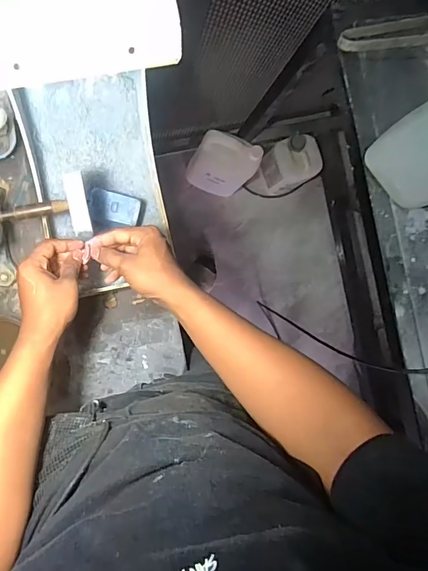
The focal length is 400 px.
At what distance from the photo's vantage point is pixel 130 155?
656 millimetres

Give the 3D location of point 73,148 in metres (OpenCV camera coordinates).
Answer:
(-0.229, -0.220, 0.625)

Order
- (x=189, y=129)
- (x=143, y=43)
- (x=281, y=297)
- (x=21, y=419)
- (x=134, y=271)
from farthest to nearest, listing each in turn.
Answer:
(x=281, y=297) > (x=189, y=129) > (x=134, y=271) > (x=21, y=419) > (x=143, y=43)

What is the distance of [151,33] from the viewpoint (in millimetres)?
350

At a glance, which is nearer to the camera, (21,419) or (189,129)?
(21,419)

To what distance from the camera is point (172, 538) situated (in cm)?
28.9

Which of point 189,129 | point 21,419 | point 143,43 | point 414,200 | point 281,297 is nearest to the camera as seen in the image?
point 143,43

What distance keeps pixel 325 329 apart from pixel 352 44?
101.5cm

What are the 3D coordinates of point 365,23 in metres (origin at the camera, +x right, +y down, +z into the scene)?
(0.262, -0.469, 0.775)

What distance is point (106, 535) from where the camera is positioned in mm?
280

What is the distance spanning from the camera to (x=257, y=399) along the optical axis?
0.446 metres

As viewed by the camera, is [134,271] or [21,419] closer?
[21,419]

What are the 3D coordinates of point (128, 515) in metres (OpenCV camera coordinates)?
(-0.066, 0.172, 0.293)

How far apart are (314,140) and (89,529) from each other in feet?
4.173

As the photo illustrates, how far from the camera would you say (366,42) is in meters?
0.743

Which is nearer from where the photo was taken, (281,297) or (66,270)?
(66,270)

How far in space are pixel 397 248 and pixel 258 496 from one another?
1.947 feet

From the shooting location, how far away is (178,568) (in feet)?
0.831

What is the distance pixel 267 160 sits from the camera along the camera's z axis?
1391 mm

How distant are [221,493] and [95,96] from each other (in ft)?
1.866

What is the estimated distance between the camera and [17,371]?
40.8cm

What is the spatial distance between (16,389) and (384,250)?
2.149 ft

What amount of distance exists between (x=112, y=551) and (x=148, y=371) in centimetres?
38.8
